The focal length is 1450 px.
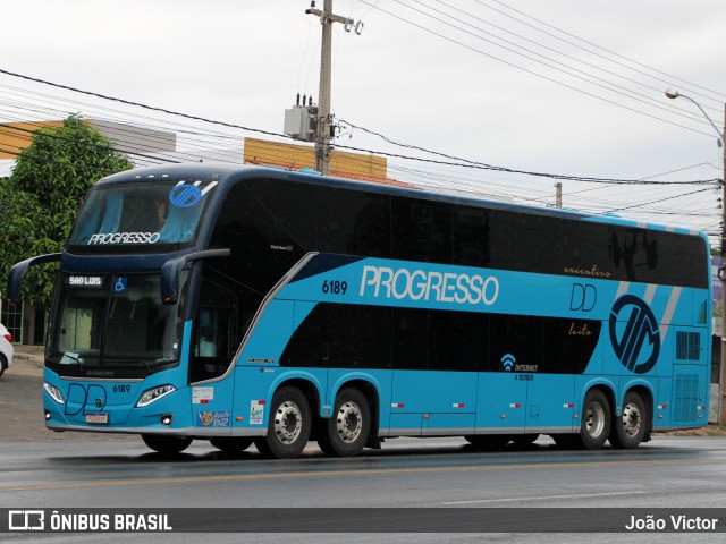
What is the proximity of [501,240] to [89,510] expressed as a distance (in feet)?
44.3

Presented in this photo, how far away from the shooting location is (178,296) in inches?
779

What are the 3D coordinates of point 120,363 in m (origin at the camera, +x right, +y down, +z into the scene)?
(-3.32, 1.25, 19.89)

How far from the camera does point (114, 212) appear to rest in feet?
68.2

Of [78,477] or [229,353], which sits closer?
[78,477]

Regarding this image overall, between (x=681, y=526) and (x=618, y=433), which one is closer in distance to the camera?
(x=681, y=526)

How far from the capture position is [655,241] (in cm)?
2848

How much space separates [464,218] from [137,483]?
10.1 metres

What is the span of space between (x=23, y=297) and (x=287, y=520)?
39920 millimetres

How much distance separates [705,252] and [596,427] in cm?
484

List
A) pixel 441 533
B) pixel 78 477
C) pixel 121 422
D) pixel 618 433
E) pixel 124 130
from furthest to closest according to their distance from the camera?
pixel 124 130 > pixel 618 433 > pixel 121 422 > pixel 78 477 > pixel 441 533

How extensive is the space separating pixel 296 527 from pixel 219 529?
70 centimetres

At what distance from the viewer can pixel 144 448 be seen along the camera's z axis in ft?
81.4

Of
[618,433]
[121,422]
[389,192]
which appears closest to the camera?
[121,422]

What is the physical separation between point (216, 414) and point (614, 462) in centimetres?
634

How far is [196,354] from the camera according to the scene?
1998 cm

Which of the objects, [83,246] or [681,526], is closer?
[681,526]

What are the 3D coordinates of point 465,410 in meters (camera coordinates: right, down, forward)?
(1.72, 2.32, 24.27)

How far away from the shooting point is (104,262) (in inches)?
805

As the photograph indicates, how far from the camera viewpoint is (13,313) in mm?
62125

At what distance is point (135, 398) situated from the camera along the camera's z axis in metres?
19.6

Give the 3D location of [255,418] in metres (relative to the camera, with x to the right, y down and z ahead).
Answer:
(-1.53, 2.09, 20.70)

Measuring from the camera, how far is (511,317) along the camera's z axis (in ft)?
82.3
